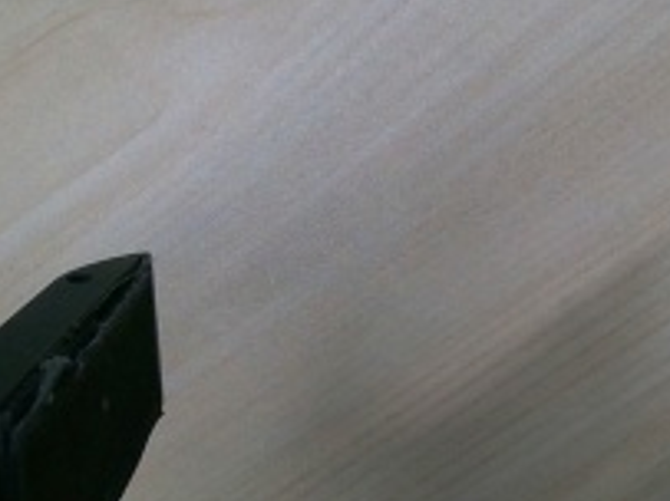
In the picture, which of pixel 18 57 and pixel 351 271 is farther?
pixel 18 57

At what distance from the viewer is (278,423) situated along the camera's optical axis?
13.0 centimetres

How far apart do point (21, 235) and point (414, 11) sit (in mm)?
88

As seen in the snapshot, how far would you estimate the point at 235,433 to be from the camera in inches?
5.17

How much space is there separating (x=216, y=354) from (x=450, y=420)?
44 millimetres

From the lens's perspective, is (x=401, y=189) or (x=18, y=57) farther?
(x=18, y=57)

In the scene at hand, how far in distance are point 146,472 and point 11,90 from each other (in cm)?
8.2

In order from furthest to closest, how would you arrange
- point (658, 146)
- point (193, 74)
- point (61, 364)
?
point (193, 74), point (658, 146), point (61, 364)

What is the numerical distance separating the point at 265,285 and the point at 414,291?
0.03 metres

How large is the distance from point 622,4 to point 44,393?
0.367 feet

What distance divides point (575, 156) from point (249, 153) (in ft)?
0.20

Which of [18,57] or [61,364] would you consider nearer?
[61,364]

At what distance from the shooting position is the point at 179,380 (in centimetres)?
13.5

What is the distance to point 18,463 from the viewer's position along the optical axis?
0.207ft

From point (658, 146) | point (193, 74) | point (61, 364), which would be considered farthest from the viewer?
point (193, 74)

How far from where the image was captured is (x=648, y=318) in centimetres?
11.8

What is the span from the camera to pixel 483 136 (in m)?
0.13

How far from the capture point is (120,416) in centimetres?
8.5

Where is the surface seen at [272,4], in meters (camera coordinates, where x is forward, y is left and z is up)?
(0.139, 0.012, 0.047)

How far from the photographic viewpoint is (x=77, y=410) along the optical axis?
7.4cm

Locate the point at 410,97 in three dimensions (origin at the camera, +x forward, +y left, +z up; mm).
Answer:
(131, -14, 28)

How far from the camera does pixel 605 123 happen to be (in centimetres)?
12.3

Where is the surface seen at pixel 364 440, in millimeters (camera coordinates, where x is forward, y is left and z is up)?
(126, -5, -33)
